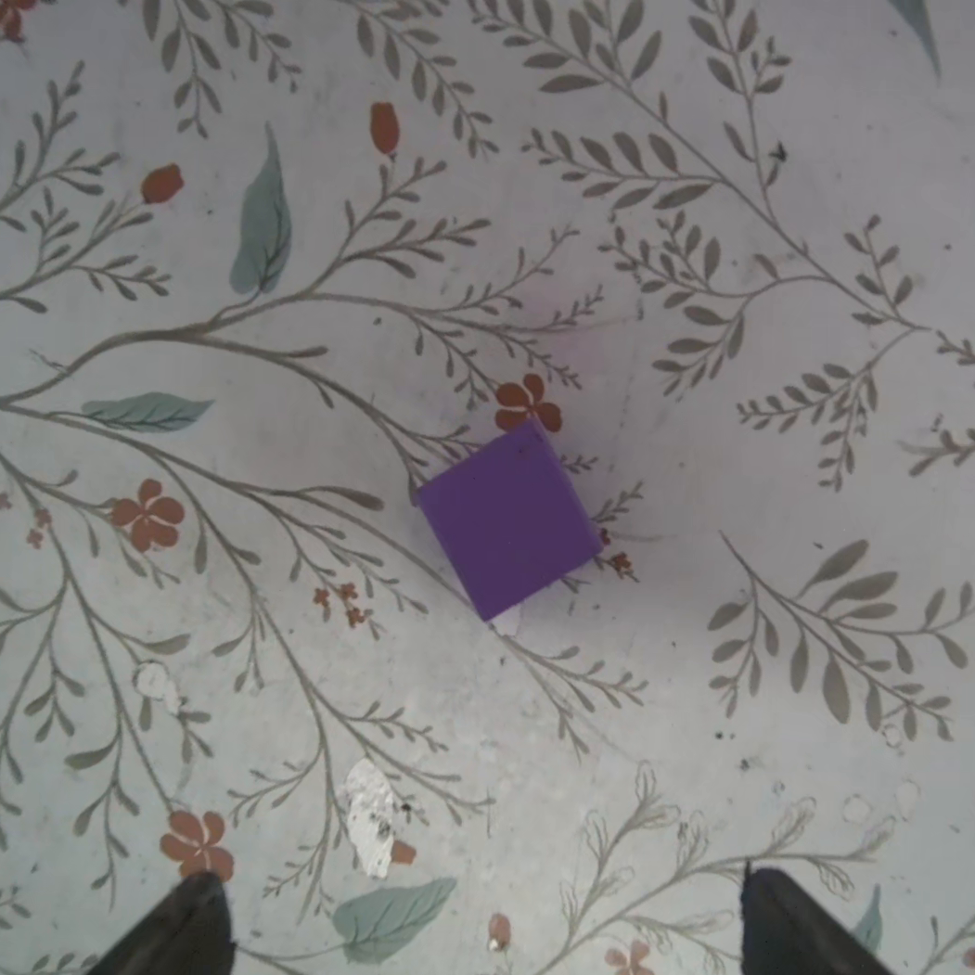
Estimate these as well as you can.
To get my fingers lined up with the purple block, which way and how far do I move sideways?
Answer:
Right: 0.005 m.
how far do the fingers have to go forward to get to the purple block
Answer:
0.055 m.
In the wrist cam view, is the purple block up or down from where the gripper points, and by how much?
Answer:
Up: 0.035 m.
